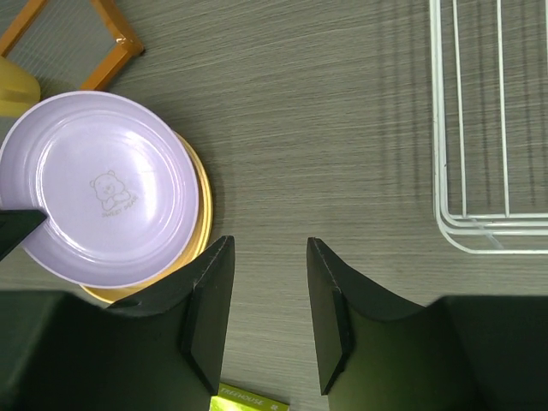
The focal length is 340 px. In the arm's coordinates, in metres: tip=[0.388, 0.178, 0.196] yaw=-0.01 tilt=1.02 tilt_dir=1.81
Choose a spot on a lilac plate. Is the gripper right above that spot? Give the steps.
Lilac plate: pixel (107, 188)
Going straight down, the gripper lands at: (342, 242)
Gap right in the image ≈ -0.244 m
Gap up in the image ≈ 0.056 m
Image right, in the arm's axes = (cos(yaw), sin(yaw)) = (cos(-0.01), sin(-0.01)) = (1.000, -0.010)
Image up, in the arm's axes = (-sin(yaw), cos(yaw)) = (0.010, 1.000)
Move = gap right × image right + gap up × image up = -0.244 × (1.000, -0.010) + 0.056 × (0.010, 1.000) = (-0.243, 0.058) m
New position = tip + move = (0.388, 0.178) + (-0.243, 0.058) = (0.145, 0.236) m
Distance to move = √((-0.243)² + 0.058²) = 0.250 m
Lined up (within 0.02 m)? 0.250 ≥ 0.02, so no
